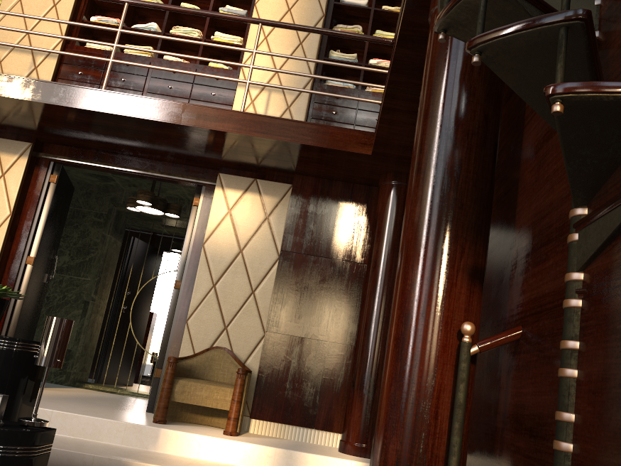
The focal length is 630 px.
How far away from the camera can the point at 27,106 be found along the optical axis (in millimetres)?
4437

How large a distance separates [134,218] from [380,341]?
12.1 feet

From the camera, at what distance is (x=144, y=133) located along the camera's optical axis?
4.55 meters

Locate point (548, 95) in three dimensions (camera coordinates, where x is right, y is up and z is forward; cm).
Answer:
(48, 28, 126)

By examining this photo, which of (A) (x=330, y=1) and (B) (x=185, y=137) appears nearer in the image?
(B) (x=185, y=137)

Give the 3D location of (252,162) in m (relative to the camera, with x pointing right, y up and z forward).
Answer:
(-0.44, 0.53, 4.77)

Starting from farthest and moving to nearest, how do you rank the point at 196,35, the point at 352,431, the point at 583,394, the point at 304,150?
the point at 196,35 → the point at 304,150 → the point at 352,431 → the point at 583,394

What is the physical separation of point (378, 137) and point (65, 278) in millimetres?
3964

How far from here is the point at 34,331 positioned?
18.2 ft

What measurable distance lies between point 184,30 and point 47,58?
3.73ft

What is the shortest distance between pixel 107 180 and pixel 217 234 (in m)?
2.08

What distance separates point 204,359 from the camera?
4.48 m

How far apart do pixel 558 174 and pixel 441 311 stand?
0.56 m

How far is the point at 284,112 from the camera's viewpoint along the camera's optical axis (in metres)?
5.09

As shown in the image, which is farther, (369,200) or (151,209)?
(151,209)

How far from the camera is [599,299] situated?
4.59 feet

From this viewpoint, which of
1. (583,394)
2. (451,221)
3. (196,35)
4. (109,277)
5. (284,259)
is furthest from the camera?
(109,277)

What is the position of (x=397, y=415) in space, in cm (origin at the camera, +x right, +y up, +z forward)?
(28, -58, 199)

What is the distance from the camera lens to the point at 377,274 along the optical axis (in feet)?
14.1

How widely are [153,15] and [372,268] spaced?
10.3 feet

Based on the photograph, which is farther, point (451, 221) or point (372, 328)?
point (372, 328)

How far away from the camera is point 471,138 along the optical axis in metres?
2.17

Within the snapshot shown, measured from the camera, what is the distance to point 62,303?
6.35 metres
